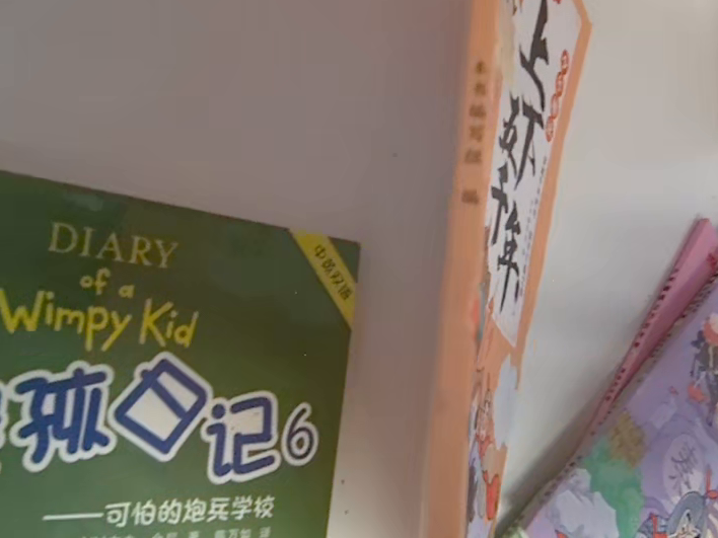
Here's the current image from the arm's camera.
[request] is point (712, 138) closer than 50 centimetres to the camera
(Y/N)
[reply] Y
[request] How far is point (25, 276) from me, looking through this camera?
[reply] 17 centimetres
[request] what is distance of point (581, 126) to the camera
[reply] 28 centimetres
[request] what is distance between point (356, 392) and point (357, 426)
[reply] 1 centimetre
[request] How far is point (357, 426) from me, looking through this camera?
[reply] 23 centimetres
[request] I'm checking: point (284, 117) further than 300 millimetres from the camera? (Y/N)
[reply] N
